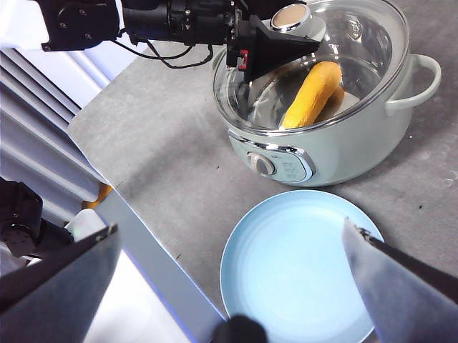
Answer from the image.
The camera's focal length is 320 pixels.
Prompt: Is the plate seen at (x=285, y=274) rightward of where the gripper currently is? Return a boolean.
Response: true

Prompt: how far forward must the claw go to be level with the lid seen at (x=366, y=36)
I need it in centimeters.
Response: Close to 33.7 centimeters.

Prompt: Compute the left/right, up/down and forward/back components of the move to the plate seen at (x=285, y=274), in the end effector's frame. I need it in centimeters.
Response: Move the gripper 6.3 centimeters to the right, 19.2 centimeters down and 20.9 centimeters forward.

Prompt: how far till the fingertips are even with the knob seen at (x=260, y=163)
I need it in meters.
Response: About 0.258 meters, forward only.

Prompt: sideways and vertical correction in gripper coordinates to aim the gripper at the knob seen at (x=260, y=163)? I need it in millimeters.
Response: Aligning the claw with the knob seen at (x=260, y=163) in the gripper's frame takes 32 millimeters to the right and 64 millimeters down.

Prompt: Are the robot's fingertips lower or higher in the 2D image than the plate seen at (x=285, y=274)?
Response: The robot's fingertips are higher in the 2D image.

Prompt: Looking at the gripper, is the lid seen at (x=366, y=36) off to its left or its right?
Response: For the lid seen at (x=366, y=36), it's right.

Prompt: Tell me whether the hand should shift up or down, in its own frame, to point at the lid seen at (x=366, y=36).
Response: To aim directly at the lid seen at (x=366, y=36), the end effector must shift, in its own frame, up.

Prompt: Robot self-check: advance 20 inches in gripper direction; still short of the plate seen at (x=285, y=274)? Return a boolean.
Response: false

